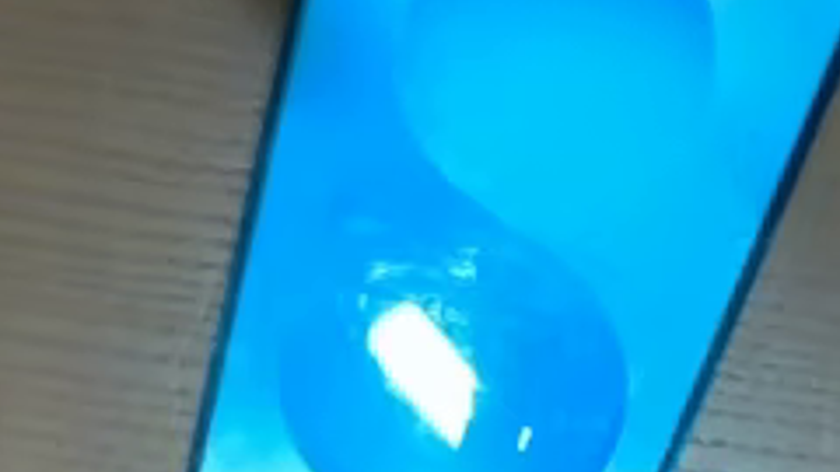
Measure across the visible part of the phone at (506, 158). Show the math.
True span ≈ 7.5 cm
Edge pixels: (276, 93), (767, 233)
Span in the image = sqrt((767 - 276)^2 + (233 - 93)^2) = 511 px
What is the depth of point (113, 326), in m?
0.190
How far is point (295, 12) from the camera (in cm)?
16.1
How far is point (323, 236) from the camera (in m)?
0.173
